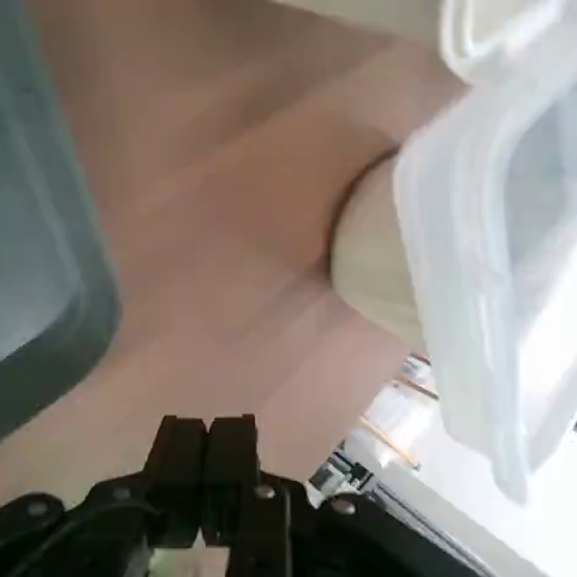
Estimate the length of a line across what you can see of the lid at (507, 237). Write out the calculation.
Actual span ≈ 13.2 cm
Edges: (507, 71), (507, 493)
Apparent span = 493 - 71 = 422 px
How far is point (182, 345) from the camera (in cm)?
26.6
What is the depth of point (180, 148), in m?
0.197
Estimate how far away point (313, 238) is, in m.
0.318
